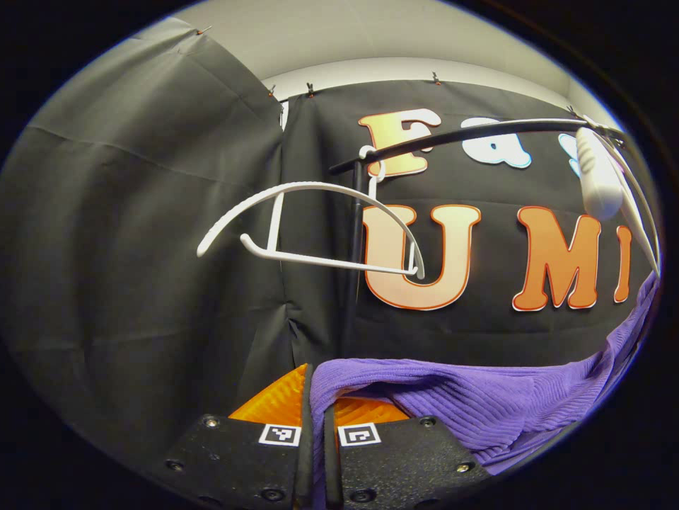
How far into the scene is the black rail at pixel (455, 134), counting from the camera?
roughly 20.1 centimeters
70 centimeters — is the black upright post at pixel (357, 227) closer than that to the camera?
yes
Looking from the camera, how much further away is pixel (223, 112) than pixel (279, 401)?
roughly 39.8 centimeters
camera to pixel (260, 333) distance pls
roughly 61.2 centimeters
